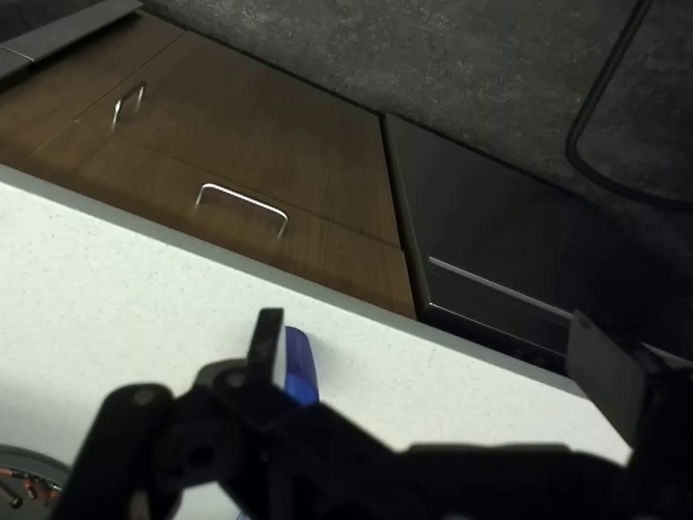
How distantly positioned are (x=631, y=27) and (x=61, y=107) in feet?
3.67

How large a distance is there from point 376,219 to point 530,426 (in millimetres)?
330

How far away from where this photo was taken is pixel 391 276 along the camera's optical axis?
25.27 inches

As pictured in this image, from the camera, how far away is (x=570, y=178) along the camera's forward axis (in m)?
1.35

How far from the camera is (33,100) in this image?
62.7cm

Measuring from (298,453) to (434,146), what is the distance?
1.06 metres

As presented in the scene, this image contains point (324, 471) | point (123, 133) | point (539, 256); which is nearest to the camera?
point (324, 471)

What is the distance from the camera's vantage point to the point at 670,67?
1205 mm

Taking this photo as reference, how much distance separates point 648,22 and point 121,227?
117.5cm

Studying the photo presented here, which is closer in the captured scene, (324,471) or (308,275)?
(324,471)

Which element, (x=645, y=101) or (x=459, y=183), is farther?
(x=645, y=101)

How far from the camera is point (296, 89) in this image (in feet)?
3.52

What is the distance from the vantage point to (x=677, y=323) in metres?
0.89

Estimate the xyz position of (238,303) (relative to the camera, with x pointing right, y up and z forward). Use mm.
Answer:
(-111, -45, 536)

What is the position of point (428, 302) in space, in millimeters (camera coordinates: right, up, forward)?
(92, -49, 605)

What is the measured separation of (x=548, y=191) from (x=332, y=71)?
55.6cm

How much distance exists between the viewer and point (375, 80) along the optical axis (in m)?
1.22

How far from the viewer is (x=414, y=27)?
3.795 ft

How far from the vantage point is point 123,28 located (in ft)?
3.22

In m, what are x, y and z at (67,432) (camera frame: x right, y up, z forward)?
(-0.355, -0.220, 0.656)

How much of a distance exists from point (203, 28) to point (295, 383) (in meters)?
0.96

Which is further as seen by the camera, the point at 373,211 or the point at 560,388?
the point at 373,211

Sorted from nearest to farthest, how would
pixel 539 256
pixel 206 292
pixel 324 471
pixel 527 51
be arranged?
pixel 324 471 < pixel 206 292 < pixel 539 256 < pixel 527 51
